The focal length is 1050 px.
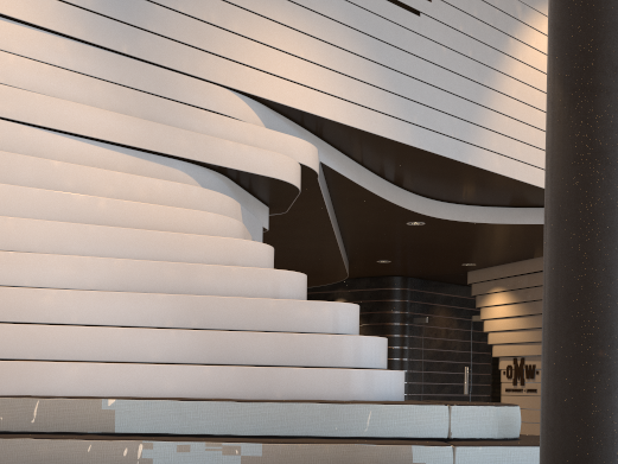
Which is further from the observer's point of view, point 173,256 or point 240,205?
point 240,205

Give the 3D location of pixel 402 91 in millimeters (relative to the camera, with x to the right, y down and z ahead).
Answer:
(720, -1065, 8379)

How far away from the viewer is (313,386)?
523 cm

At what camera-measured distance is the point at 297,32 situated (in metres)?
7.44

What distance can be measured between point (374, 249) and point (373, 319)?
321 centimetres

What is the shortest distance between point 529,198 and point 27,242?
6.50 meters

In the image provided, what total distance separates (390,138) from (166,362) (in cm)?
359

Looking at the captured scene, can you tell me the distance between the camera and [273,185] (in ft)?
23.9

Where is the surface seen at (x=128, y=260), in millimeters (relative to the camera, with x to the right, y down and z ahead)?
(-923, 146, 5360)

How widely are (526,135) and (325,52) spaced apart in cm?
291

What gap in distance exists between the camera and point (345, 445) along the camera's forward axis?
183 inches

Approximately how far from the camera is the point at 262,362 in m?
5.31

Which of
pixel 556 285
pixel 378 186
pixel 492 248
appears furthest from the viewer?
pixel 492 248

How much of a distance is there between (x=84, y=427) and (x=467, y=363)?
11311mm

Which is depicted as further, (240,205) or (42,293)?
(240,205)

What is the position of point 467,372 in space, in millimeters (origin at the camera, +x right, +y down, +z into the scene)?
(2355, 2069, 15458)

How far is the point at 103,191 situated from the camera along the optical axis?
5.81m

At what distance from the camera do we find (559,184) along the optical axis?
3079 mm

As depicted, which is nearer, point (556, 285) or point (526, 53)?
point (556, 285)

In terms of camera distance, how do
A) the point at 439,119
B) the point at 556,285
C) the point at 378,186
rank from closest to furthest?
the point at 556,285 → the point at 439,119 → the point at 378,186

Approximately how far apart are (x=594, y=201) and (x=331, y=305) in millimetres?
2708

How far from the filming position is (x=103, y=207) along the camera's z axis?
223 inches

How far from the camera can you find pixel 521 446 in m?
4.76
